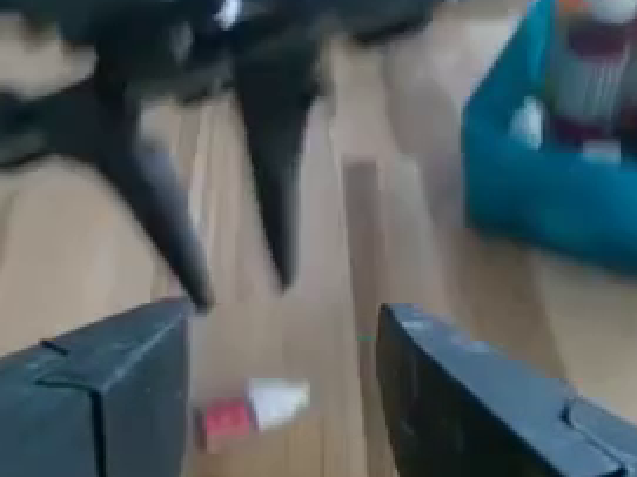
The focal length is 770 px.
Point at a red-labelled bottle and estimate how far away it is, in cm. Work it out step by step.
Pixel: (591, 59)
Edges: (565, 31), (629, 43)
Size in the image = √((629 - 565)² + (43 - 31)²) = 65 px
Real size ≈ 3.2 cm
Distance = focal length · real size / size in the image = 770 · 3.2 / 65 = 37.9 cm
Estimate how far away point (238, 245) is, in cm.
40.3
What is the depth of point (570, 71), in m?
0.413
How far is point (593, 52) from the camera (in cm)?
40.1
